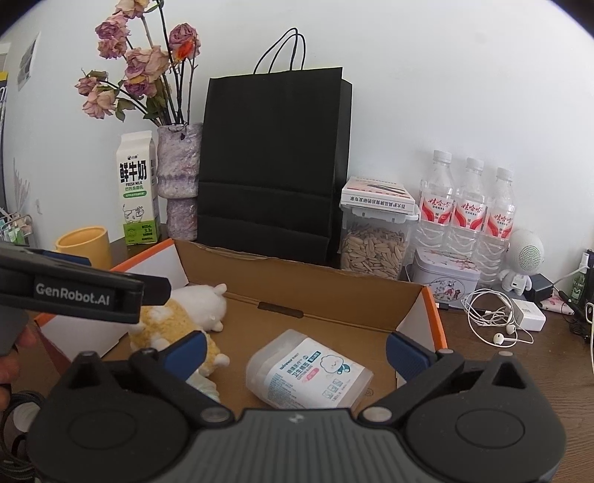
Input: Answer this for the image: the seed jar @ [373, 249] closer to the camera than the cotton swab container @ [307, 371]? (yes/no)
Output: No.
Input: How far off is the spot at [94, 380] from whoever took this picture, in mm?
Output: 66
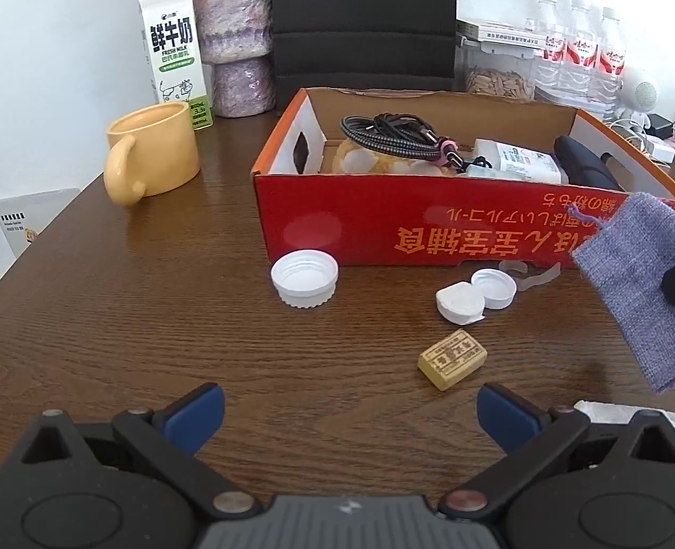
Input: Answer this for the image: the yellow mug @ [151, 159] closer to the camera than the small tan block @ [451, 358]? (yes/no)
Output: No.
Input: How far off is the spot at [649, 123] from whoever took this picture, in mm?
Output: 520
